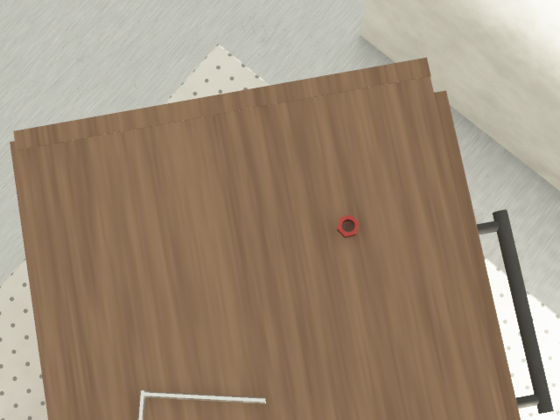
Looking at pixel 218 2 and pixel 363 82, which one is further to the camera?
pixel 218 2

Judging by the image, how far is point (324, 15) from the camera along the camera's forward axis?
183.6 centimetres

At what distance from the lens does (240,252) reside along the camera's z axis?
0.713 m

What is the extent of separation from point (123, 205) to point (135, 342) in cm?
9.1

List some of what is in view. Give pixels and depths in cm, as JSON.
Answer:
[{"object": "hex key", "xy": [192, 397], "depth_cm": 69.0}]

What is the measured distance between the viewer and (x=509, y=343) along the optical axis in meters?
1.099

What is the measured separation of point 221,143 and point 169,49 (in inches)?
44.42

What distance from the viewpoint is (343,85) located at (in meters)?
0.736

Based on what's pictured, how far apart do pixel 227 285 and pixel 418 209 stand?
135mm

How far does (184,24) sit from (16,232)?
442 millimetres

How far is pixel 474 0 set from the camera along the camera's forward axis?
4.674 feet

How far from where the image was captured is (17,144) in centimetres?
72.8

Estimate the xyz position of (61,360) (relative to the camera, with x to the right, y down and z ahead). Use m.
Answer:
(-0.140, 0.096, 0.699)

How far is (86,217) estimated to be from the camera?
71.8cm

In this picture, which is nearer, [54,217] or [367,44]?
[54,217]

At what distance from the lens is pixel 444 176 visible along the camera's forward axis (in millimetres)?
723

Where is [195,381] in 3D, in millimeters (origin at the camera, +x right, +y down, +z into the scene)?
(-54, 109, 696)

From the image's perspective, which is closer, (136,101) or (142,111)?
(142,111)
